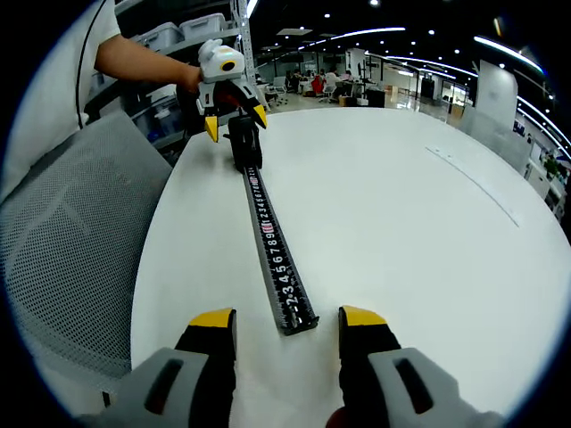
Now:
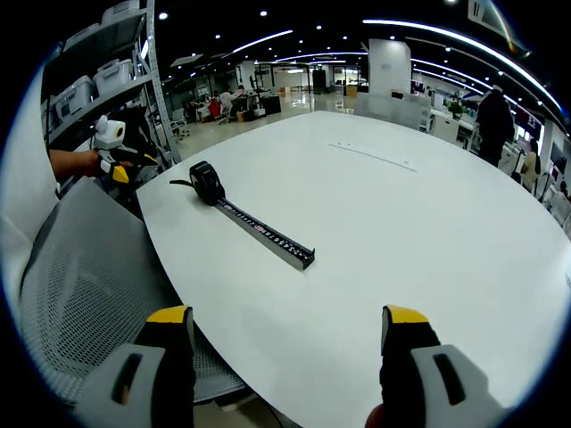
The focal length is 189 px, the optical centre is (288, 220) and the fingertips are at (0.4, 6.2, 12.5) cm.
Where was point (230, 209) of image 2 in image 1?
[255, 184]
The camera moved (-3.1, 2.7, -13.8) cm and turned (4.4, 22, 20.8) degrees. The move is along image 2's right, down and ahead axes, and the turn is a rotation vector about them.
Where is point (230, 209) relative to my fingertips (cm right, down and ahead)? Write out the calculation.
In image 1: (255, 184)
Lens distortion: small
With the camera's turn undone = (255, 184) rotated by (-4.4, -22, -20.8) degrees = (162, 225)
Disparity in x = 162 - 230 = -68 px
Pixels from centre = 162 - 288 = -126 px
Depth = (focal length * move right - pixels from centre * move ahead) / disparity = (189 * (-3.1) - (-126) * (-13.8)) / (-68) = (-585.9 - 1738.8) / (-68) = -2324.7 / (-68) = 34.2 cm
Right of the camera ≈ -11.0 cm
Down from the camera ≈ -2.1 cm
From the fingertips = (right, down, depth) - fingertips = (-11.0, -2.1, 34.2) - (0.4, 6.2, 12.5) = (-11.4, -8.3, 21.7) cm
Between the fingers? no
